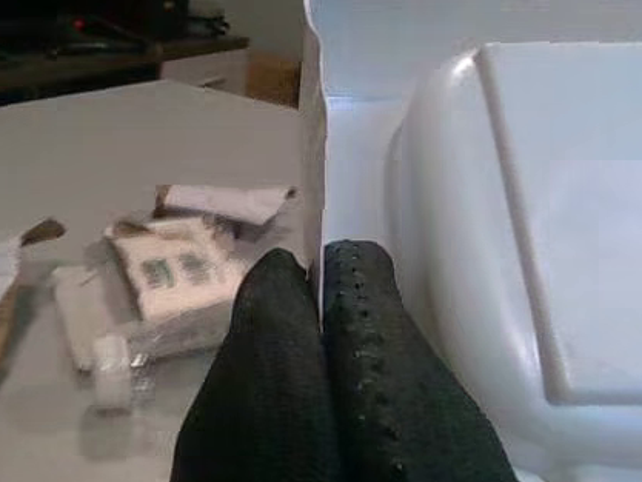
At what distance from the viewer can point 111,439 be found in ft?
0.826

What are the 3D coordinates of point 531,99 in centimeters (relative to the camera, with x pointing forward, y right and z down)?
(12.0, 3.9, -2.6)

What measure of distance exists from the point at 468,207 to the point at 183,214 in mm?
330

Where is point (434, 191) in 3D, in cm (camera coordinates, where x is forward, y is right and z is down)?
(11.1, 2.0, -0.9)

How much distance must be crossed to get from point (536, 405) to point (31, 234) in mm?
309

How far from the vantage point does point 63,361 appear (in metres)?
0.291

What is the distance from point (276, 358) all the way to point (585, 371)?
5.3cm

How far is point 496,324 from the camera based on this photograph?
98 mm

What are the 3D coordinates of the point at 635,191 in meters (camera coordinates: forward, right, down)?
(0.111, 0.053, -0.008)

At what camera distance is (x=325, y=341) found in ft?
0.239

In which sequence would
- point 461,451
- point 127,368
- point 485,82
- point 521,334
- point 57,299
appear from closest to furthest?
point 461,451, point 521,334, point 485,82, point 127,368, point 57,299

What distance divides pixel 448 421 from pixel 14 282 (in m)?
0.268

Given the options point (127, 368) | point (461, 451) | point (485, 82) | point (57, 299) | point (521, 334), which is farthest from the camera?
point (57, 299)

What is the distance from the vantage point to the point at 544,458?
95 mm

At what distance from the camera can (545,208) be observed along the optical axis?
107mm

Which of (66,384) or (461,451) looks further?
(66,384)

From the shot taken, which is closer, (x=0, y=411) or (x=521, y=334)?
(x=521, y=334)

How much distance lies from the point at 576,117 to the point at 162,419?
0.212m

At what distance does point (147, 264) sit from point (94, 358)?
0.079 metres

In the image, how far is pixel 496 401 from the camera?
0.095 metres

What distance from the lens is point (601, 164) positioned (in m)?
0.113

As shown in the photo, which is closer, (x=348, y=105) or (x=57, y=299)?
(x=348, y=105)

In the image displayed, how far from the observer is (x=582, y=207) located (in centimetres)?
10.8
